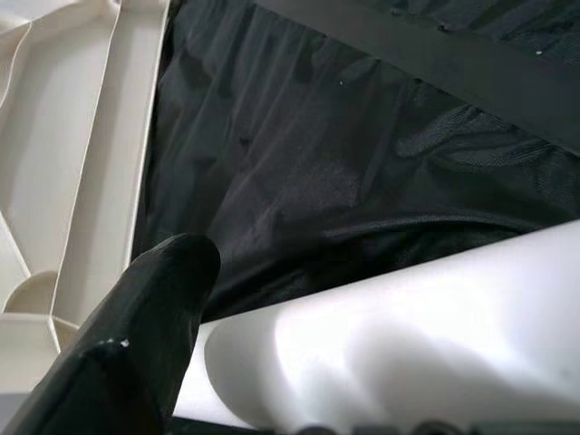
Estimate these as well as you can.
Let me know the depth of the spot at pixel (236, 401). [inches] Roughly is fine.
3
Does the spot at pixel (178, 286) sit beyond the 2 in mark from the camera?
yes
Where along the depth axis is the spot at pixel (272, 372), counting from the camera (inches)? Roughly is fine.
3
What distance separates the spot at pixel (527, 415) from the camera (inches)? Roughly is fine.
3
